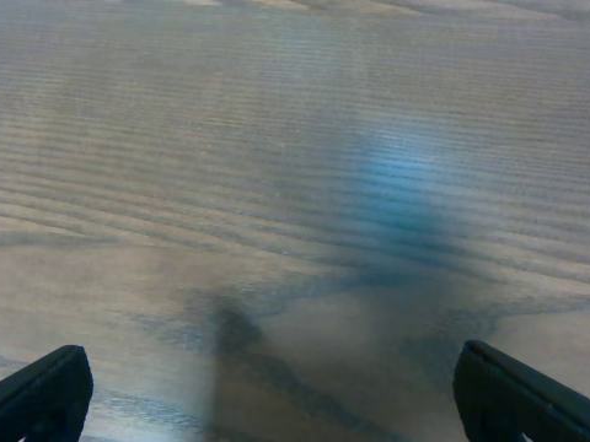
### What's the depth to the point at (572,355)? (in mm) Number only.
174

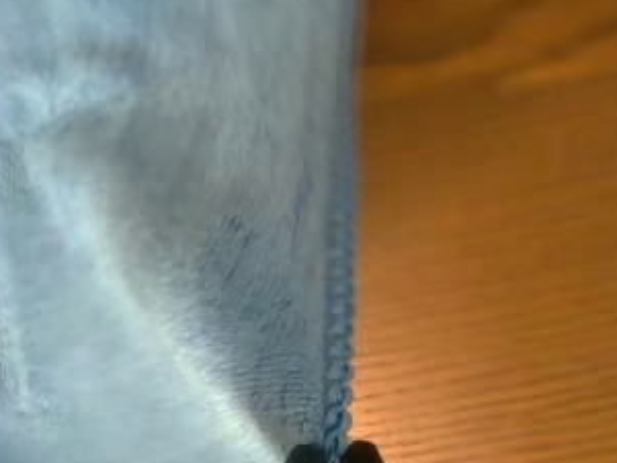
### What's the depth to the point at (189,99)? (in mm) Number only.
233

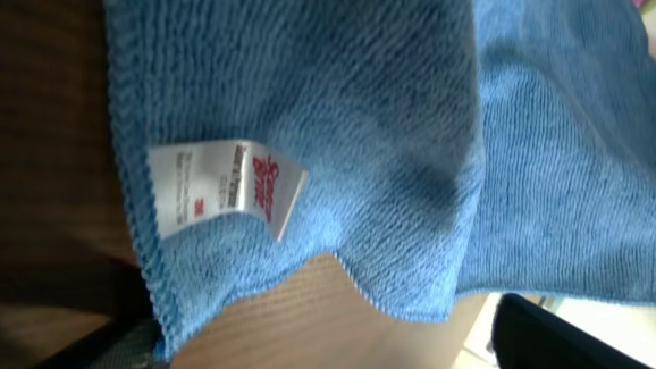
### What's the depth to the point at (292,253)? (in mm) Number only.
120

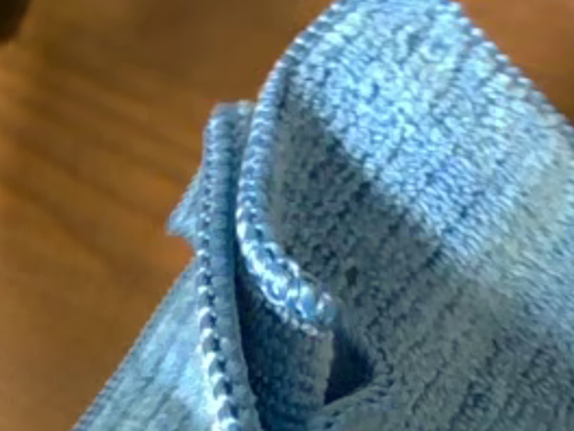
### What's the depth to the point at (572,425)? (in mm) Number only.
167

